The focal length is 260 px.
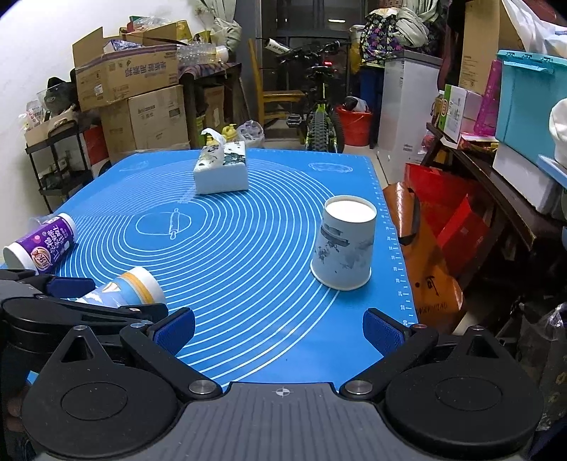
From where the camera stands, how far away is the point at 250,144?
1.784 metres

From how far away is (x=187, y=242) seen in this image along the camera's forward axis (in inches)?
13.05

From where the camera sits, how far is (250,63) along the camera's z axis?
1.796 meters

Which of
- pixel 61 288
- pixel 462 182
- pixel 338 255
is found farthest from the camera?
pixel 462 182

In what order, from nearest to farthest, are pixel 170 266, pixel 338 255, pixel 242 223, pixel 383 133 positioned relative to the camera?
pixel 338 255 → pixel 170 266 → pixel 242 223 → pixel 383 133

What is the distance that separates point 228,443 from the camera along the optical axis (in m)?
0.039

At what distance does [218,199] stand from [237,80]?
1.770 metres

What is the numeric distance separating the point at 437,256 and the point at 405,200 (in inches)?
7.36

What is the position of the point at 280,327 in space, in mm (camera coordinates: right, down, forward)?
(-3, 71, 232)

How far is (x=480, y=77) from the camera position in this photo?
1.908 ft

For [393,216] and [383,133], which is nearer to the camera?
[393,216]

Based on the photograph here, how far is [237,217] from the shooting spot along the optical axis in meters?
0.375

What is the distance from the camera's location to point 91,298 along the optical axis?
15.6cm

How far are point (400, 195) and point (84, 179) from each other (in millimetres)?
1359

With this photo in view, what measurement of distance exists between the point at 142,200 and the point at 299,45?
115.43 inches

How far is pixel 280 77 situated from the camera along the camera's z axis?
2.559m

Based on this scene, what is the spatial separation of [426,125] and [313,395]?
138.1cm

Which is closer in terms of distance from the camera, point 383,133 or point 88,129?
point 88,129

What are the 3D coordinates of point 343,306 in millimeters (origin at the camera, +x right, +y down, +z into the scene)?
(58, 55, 250)

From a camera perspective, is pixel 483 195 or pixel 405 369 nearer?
pixel 405 369

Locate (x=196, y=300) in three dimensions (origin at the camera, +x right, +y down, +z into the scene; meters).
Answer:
(-0.088, 0.052, 0.256)

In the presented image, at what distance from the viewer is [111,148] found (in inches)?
40.24

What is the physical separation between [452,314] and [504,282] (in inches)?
7.03
